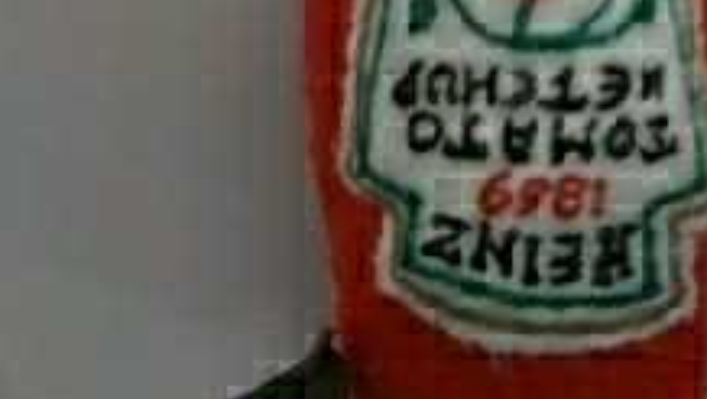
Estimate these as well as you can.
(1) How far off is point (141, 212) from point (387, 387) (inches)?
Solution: 2.4in
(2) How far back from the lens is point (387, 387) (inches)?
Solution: 6.1in
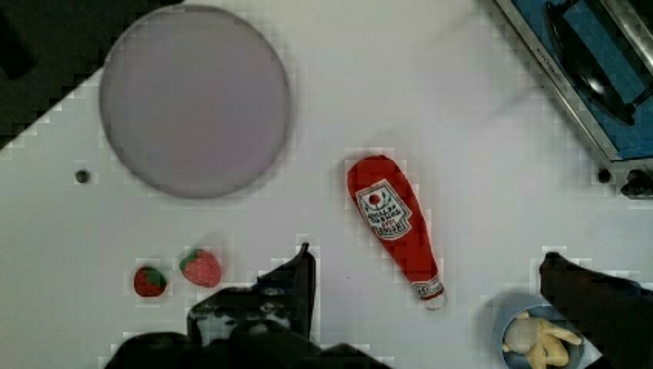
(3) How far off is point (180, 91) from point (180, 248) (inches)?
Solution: 7.8in
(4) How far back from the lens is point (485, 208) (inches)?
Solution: 23.9in
